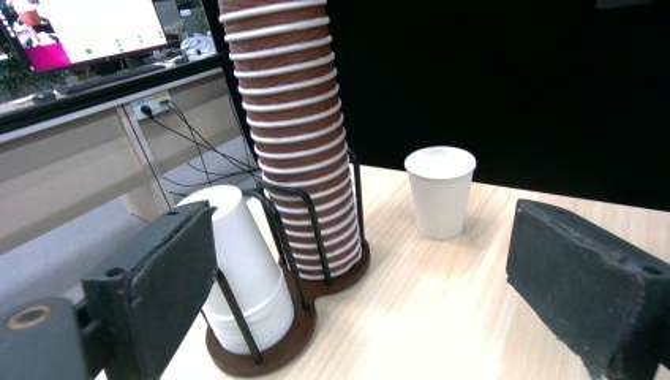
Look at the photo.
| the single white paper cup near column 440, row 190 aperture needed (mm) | 61 |
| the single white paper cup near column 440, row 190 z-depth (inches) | 14.1 |
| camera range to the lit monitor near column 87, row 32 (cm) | 152.1 |
